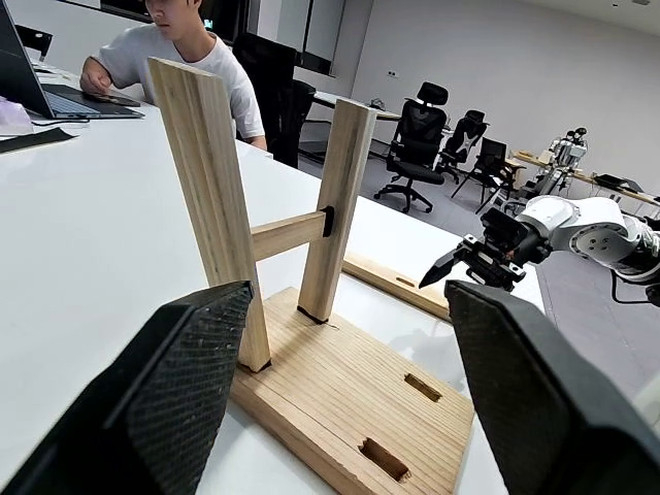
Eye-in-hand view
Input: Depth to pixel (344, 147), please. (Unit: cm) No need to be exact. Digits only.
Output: 28
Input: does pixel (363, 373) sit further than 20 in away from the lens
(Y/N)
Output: N
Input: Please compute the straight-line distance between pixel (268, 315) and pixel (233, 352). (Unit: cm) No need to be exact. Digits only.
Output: 25
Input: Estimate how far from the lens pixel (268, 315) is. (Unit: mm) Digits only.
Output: 330
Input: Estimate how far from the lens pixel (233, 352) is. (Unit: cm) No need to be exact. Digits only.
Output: 9
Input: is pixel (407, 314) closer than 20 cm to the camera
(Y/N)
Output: N
